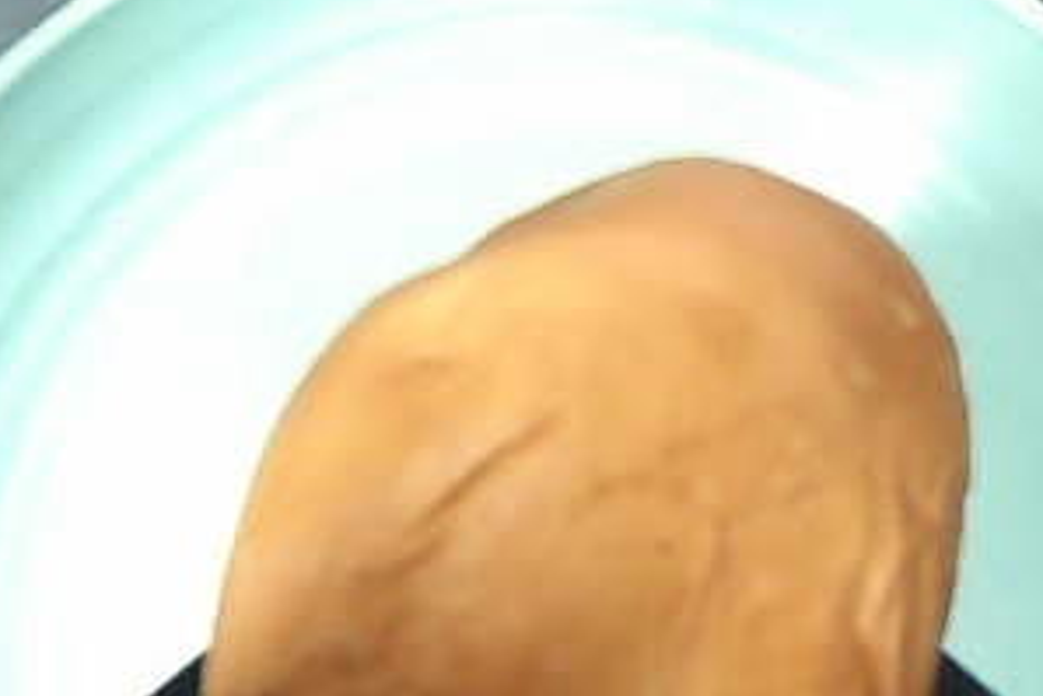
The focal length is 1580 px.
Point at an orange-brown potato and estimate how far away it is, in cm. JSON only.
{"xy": [589, 603], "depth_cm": 8.4}
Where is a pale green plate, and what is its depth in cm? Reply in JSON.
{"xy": [61, 327], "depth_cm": 21.3}
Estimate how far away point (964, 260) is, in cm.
20.0
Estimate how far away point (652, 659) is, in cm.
8.4
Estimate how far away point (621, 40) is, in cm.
20.8
